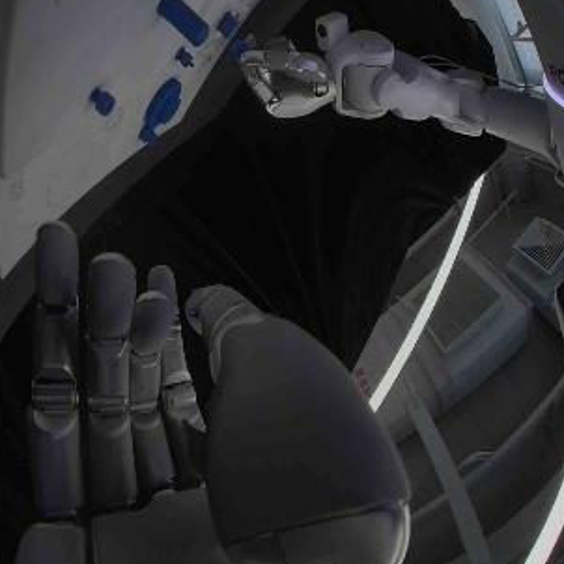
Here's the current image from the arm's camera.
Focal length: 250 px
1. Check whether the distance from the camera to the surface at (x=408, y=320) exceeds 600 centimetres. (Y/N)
N
